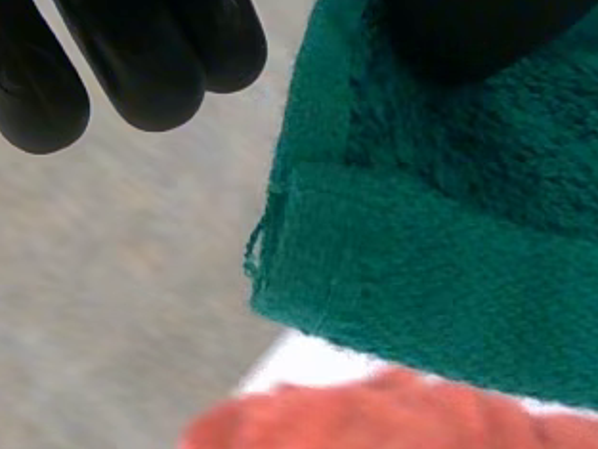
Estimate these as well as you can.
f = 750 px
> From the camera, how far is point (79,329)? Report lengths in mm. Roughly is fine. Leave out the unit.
645
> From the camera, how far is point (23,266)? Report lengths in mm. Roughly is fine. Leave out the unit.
621
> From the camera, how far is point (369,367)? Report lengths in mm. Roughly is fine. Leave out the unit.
566
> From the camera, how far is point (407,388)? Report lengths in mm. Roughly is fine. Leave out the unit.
475
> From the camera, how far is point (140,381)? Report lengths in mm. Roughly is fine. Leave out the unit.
672
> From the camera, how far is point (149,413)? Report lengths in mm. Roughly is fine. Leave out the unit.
679
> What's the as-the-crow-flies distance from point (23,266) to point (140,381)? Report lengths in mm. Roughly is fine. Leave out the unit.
145
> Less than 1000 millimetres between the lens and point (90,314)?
Yep.
